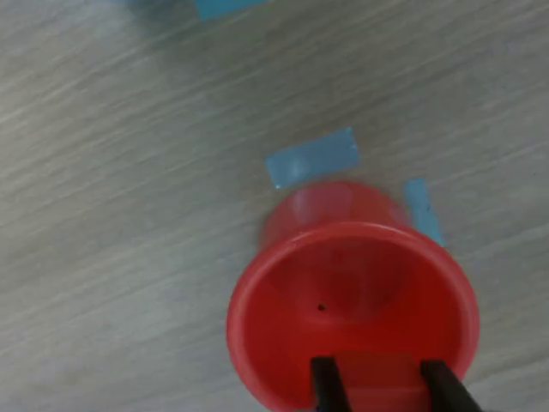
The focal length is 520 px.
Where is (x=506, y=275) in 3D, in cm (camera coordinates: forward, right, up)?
(27.1, 11.9, -3.5)

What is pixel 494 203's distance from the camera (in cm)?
25.7

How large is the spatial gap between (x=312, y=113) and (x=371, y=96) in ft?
0.090

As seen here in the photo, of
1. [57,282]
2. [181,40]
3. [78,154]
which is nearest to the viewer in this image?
[181,40]

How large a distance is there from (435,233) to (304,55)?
0.357 ft

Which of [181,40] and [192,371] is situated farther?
[192,371]

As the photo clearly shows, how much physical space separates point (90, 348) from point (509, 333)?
22.8 centimetres

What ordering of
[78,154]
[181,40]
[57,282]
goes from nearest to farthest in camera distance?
1. [181,40]
2. [78,154]
3. [57,282]

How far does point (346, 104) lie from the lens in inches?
9.50

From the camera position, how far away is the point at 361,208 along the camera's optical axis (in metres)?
0.209

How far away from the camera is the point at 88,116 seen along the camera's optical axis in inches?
9.72

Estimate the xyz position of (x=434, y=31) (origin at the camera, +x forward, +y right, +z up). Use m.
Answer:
(0.229, 0.070, 0.076)

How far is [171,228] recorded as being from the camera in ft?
0.874

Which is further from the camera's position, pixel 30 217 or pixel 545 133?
pixel 30 217

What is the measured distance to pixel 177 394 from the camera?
0.998ft

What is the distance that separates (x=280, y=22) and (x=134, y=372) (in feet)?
0.671

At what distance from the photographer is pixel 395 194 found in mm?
256

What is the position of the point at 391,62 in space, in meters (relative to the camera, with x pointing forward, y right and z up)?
(0.234, 0.052, 0.065)

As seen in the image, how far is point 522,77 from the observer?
23.5 cm

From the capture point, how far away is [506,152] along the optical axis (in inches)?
9.74

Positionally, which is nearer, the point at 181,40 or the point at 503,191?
the point at 181,40

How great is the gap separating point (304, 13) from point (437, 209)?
0.369 feet

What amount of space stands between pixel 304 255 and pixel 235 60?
0.327 ft
